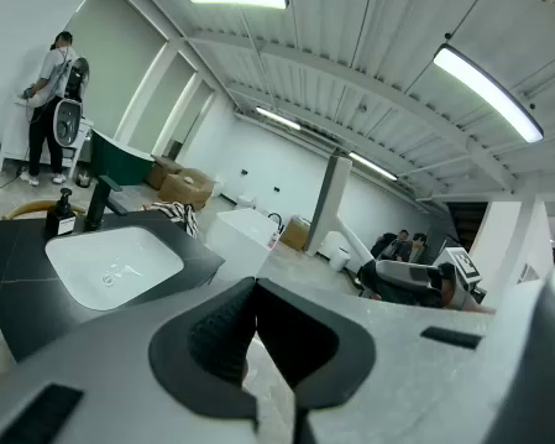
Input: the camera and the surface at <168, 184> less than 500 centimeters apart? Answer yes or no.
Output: yes
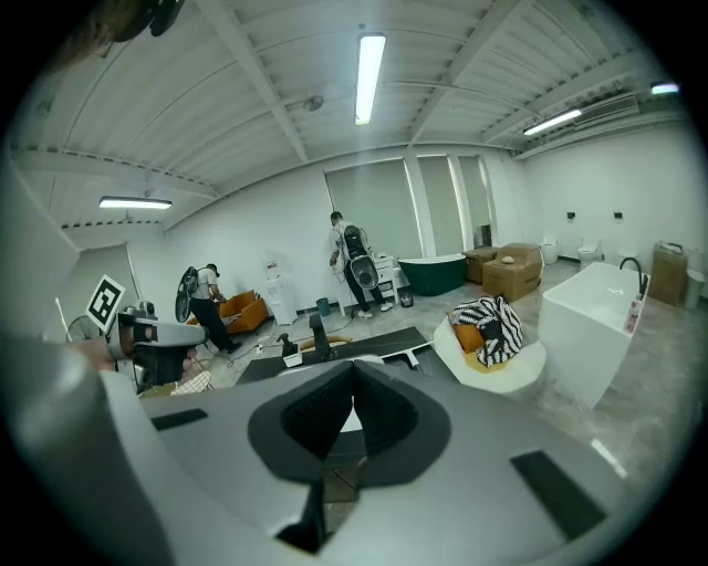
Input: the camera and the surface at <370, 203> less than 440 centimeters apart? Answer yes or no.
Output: yes
